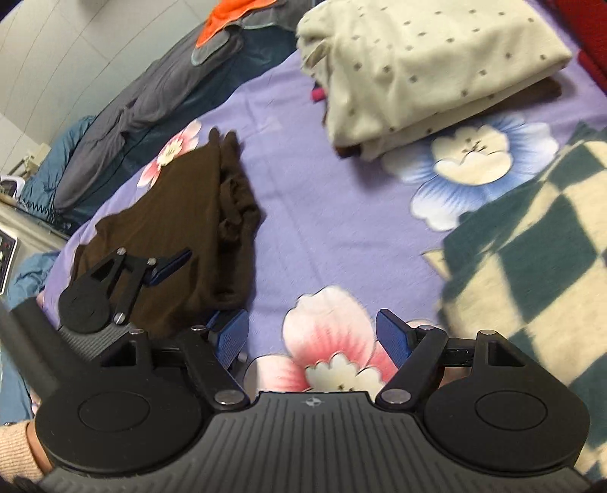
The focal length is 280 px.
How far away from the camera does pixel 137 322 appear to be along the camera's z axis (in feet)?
0.91

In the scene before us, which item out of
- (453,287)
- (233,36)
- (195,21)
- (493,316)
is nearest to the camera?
(493,316)

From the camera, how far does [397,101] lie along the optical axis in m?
0.18

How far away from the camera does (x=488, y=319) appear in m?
0.11

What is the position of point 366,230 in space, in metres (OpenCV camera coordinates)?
(0.043, -0.013, 0.216)

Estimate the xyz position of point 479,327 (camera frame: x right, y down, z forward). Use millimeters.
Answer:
(80, 38, 113)

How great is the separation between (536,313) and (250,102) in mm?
412

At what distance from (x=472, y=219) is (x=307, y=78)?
289mm

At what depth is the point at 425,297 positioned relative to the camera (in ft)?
0.57

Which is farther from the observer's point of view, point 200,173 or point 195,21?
point 195,21

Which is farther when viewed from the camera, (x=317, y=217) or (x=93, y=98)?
(x=93, y=98)

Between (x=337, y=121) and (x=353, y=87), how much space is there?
28mm

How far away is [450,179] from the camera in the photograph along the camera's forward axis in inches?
7.73

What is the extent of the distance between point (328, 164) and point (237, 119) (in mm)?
195

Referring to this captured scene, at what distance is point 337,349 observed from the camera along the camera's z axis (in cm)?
18.8

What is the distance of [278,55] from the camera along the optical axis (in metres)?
0.61

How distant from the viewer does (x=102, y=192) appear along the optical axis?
0.98m

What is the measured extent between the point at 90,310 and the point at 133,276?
0.04 meters

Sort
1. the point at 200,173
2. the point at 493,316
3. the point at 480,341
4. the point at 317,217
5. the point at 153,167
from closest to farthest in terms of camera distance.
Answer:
the point at 480,341 → the point at 493,316 → the point at 317,217 → the point at 200,173 → the point at 153,167

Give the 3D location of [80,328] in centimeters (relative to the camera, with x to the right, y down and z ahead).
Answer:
(-14.5, 5.1, 13.0)

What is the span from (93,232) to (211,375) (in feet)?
1.90

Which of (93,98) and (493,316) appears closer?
(493,316)

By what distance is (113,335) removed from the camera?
141 millimetres
